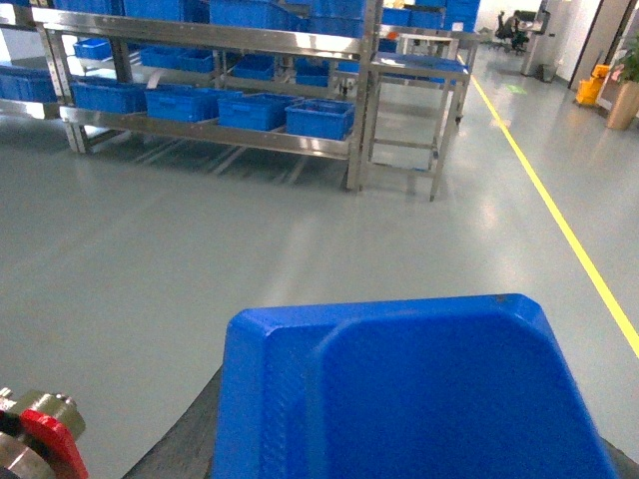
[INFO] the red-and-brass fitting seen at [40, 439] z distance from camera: 34.6 cm
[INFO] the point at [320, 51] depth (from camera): 211.7 cm
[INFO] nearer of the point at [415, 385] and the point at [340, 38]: the point at [415, 385]
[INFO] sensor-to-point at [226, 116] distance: 246.9 cm
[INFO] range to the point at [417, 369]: 6.2 cm
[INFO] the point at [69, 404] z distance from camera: 38.0 cm
